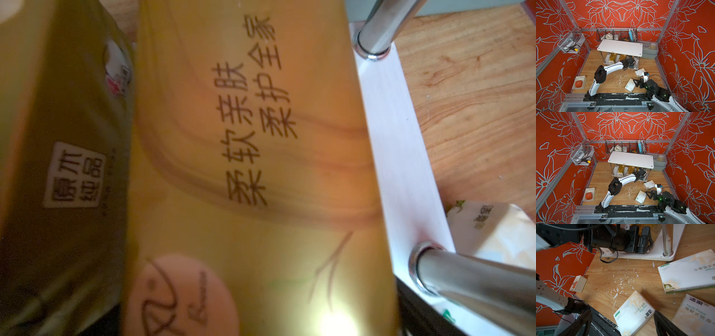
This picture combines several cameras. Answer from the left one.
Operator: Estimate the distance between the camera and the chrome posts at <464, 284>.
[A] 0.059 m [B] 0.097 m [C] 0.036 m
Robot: B
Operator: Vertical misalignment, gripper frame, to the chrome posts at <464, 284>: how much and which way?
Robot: down by 0.008 m
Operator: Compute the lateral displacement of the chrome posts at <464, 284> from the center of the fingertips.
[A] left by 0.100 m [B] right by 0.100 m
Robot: B
